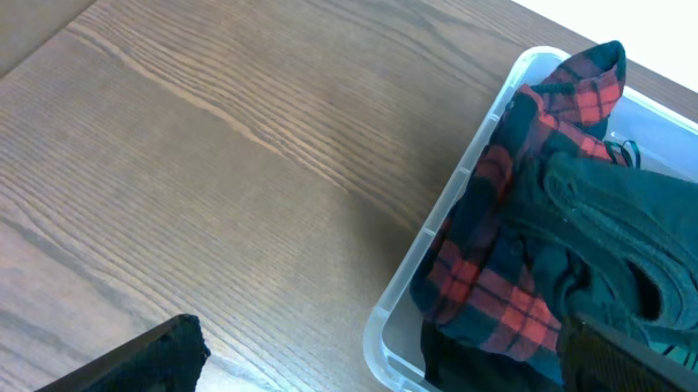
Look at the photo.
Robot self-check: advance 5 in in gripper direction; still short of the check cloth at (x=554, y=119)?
yep
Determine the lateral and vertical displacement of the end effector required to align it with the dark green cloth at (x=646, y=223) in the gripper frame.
right 16.0 cm, down 3.4 cm
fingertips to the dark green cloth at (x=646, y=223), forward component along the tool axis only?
11.7 cm
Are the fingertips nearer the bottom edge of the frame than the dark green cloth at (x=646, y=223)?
yep
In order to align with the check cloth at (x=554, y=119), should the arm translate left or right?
right
